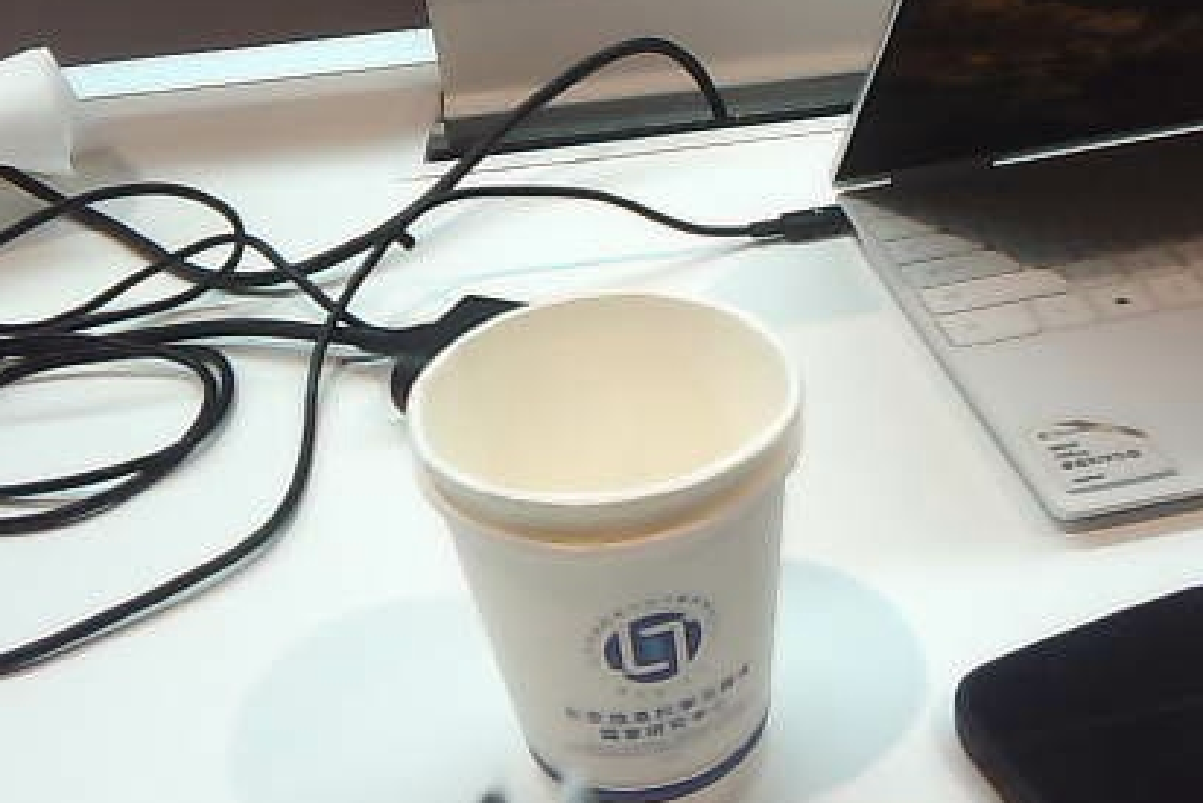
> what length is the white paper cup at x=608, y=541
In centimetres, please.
about 9.8 cm
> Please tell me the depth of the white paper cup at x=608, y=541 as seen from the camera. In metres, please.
about 0.222 m
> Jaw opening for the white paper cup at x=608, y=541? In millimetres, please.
about 63 mm
